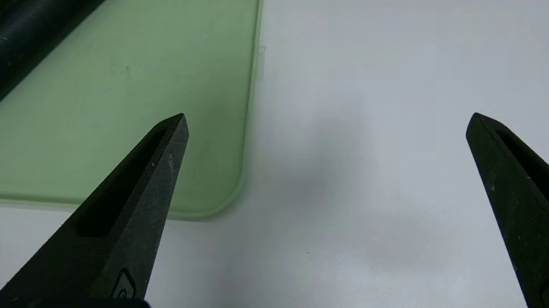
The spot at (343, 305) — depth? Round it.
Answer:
25 cm
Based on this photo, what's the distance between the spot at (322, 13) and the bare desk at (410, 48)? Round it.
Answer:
8 cm
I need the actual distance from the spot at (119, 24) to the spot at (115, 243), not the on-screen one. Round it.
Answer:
29 cm
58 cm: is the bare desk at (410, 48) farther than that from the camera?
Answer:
nope
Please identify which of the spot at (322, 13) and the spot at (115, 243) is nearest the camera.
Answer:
the spot at (115, 243)
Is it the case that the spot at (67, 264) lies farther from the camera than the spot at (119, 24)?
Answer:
nope
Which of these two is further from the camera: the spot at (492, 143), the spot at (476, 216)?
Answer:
the spot at (476, 216)
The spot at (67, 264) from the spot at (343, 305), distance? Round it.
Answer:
22 cm
